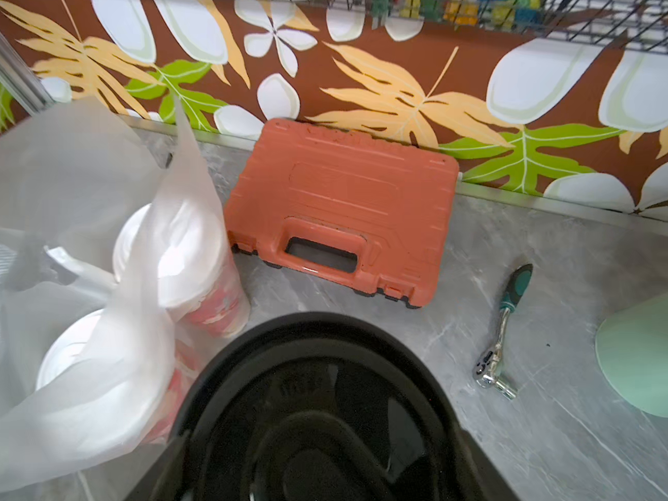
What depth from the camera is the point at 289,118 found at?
515 millimetres

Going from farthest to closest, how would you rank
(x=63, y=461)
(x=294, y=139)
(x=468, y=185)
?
(x=468, y=185), (x=294, y=139), (x=63, y=461)

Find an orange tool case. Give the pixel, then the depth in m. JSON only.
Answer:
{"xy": [340, 208], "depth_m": 0.420}

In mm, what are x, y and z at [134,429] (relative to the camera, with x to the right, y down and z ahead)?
(-129, 107, 209)

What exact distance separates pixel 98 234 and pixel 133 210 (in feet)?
0.123

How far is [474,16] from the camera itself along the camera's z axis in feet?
0.709

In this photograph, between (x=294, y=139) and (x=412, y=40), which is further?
(x=294, y=139)

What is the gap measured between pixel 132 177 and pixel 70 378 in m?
0.152

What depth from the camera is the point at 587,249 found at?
1.525 ft

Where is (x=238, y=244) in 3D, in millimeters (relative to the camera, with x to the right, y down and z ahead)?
(-122, -7, 425)

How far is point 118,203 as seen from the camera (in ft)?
0.822

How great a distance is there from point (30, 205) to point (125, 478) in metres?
0.298

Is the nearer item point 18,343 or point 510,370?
point 18,343

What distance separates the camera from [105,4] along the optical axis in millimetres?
428

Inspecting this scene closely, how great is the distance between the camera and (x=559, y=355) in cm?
40.7

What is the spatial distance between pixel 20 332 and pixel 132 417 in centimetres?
8.6

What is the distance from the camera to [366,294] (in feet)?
1.388

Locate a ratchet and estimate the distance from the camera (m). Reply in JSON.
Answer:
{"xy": [501, 332], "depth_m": 0.399}

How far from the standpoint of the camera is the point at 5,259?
16.6 centimetres
